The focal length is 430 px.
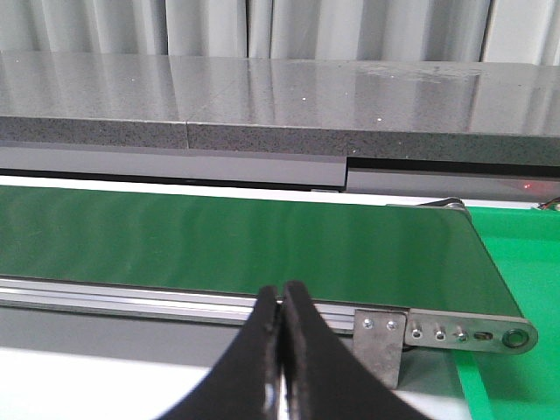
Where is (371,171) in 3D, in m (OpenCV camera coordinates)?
(0.133, -0.041, 0.610)

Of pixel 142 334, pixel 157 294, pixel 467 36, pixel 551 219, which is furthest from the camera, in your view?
pixel 467 36

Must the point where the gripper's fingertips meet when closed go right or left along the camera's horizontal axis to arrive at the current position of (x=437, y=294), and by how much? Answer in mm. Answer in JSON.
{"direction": "right", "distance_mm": 110}

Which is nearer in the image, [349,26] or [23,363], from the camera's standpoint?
[23,363]

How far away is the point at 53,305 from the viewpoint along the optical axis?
0.33 m

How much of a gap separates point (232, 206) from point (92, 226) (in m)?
0.13

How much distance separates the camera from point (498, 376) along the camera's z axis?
1.076 feet

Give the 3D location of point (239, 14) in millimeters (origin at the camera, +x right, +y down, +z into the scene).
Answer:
(-94, -461, 1078)

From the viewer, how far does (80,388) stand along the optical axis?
32.1 centimetres

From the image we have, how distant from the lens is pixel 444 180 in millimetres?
602

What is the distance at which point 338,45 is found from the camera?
1082 millimetres

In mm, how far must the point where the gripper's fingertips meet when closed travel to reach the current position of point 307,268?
219

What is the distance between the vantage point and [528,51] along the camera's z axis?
3.385 feet

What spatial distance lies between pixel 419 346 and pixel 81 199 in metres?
0.34

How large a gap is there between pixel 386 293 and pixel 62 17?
1.17 metres

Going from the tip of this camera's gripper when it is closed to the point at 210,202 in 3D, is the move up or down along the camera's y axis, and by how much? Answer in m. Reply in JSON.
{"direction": "up", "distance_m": 0.029}

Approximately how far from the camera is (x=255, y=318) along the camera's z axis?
9.3cm

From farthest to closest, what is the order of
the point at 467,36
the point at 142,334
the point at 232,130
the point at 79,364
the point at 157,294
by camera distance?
1. the point at 467,36
2. the point at 232,130
3. the point at 142,334
4. the point at 79,364
5. the point at 157,294

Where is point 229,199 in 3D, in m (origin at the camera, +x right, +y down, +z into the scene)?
(-0.048, -0.001, 0.438)

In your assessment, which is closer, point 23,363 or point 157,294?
point 157,294

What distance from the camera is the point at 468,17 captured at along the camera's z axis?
3.358ft

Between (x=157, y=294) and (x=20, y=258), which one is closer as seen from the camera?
(x=157, y=294)

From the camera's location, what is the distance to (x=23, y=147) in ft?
2.12

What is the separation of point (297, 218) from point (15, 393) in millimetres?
259

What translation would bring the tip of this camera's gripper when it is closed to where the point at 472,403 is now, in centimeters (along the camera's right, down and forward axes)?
(11.9, 9.6, 15.5)

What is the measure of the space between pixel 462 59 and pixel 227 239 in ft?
3.06

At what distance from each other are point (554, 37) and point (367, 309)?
103.3 cm
